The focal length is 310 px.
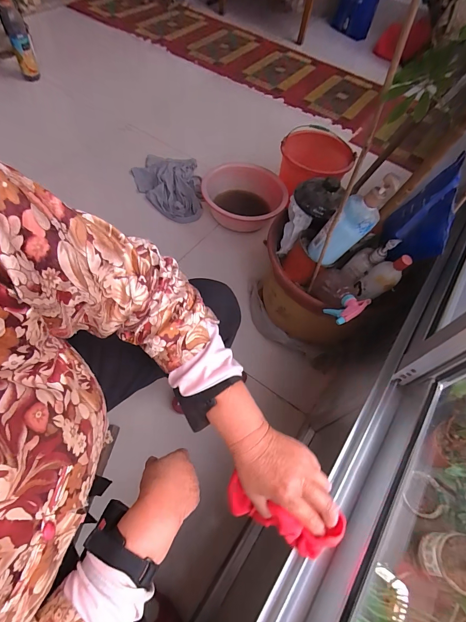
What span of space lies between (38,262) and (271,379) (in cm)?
90.0

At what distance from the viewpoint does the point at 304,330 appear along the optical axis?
98.0 cm

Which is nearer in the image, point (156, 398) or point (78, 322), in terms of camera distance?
point (78, 322)

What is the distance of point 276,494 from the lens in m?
0.340

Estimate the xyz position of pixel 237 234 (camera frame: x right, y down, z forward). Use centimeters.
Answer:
(0.7, -33.1, 144.6)

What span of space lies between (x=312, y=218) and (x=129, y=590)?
0.897 meters

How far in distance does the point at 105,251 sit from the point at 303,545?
40.9cm

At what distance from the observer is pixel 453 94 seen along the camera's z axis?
1.982 ft

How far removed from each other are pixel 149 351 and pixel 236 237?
3.716ft

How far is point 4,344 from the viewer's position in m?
0.195

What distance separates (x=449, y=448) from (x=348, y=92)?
2328mm

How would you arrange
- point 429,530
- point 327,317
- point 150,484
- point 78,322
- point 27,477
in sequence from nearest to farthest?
1. point 27,477
2. point 78,322
3. point 150,484
4. point 327,317
5. point 429,530

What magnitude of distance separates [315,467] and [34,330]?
347 millimetres

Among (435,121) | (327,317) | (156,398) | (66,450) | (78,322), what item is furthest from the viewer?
(156,398)

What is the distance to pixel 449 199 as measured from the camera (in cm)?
71.5

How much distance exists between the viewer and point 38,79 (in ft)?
6.816

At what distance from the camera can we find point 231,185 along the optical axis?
1594mm

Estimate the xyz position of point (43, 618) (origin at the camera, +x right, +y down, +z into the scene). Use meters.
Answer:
(-0.179, 0.291, 0.245)

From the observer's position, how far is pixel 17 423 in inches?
8.02

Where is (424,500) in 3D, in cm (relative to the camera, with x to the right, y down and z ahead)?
(73.9, 74.9, 117.6)

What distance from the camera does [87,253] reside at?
274 mm

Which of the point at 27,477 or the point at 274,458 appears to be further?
the point at 274,458

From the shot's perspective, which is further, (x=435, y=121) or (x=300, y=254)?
(x=300, y=254)
